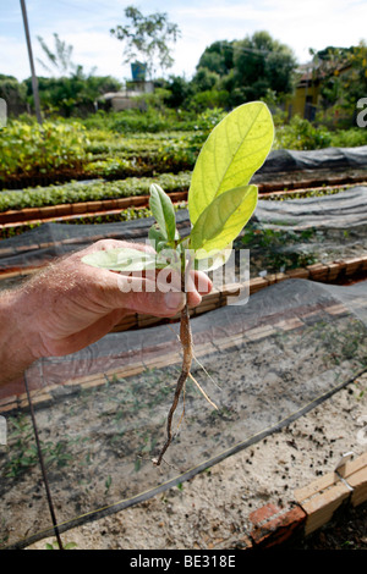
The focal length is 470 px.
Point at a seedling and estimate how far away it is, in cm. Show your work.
Location: (206, 216)
Edges: (154, 463), (255, 101)
Size in pixels = sqrt((255 - 154)^2 + (463 - 101)^2) = 376 px
Physical size: about 27.8 cm
Distance = focal length * physical size / size in pixels = 470 * 27.8 / 376 = 34.8 cm
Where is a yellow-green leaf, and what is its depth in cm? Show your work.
Location: (230, 155)
Edges: (190, 219), (266, 105)
Size in pixels = sqrt((266 - 190)^2 + (219 - 105)^2) = 137 px
Physical size: about 10.0 cm
Distance = focal length * physical size / size in pixels = 470 * 10.0 / 137 = 34.3 cm
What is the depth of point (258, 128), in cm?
33.3
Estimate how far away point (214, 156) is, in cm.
34.6
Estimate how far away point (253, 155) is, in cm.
33.9
